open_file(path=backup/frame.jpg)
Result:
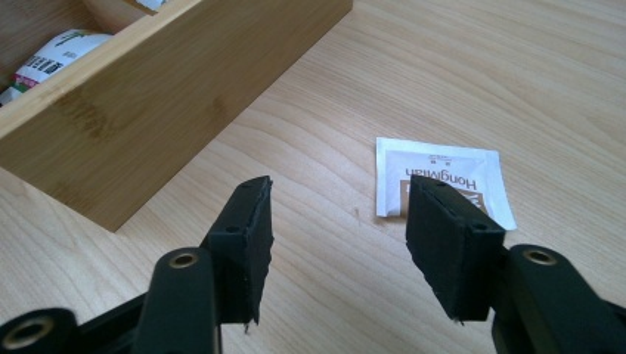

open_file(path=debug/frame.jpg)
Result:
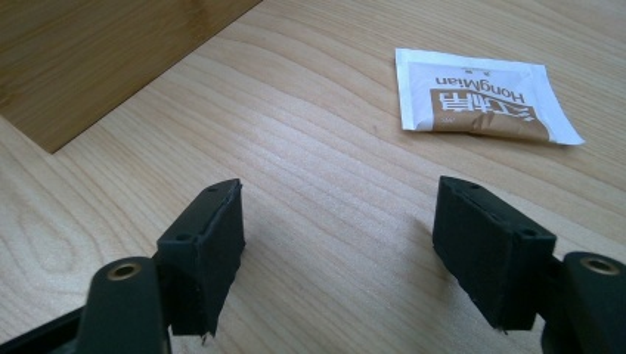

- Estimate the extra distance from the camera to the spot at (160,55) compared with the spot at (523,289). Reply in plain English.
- Depth difference is 7.7 cm.
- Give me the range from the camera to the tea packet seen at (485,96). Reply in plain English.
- The tea packet seen at (485,96) sits about 12.7 cm away.
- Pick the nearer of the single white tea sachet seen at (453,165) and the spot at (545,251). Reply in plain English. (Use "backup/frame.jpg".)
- The spot at (545,251) is in front.
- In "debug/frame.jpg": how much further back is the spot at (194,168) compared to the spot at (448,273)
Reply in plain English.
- 2.0 cm more distance.
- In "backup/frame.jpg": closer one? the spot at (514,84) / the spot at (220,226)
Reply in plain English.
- The spot at (220,226) is the nearer one.
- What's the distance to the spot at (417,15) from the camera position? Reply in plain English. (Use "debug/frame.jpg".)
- Roughly 16.9 cm.
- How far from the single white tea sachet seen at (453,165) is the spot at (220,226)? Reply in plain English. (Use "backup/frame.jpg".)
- My estimate is 14.0 cm.
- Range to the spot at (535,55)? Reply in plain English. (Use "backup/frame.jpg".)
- Its depth is about 22.0 cm.
